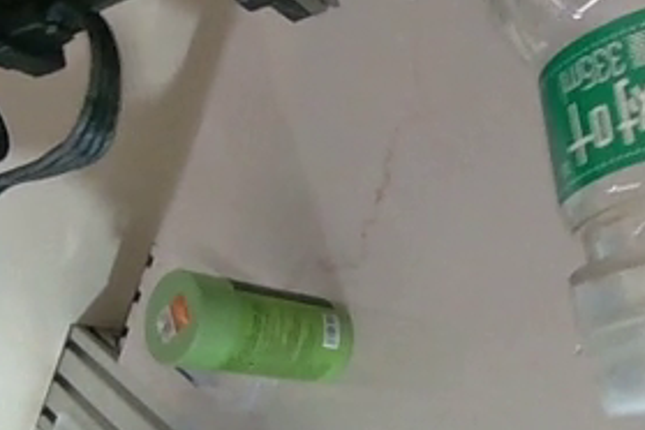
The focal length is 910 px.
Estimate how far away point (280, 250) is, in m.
0.578
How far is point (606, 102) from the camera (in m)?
0.130
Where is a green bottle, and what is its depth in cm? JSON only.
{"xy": [206, 324], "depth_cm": 44.8}
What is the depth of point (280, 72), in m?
0.610
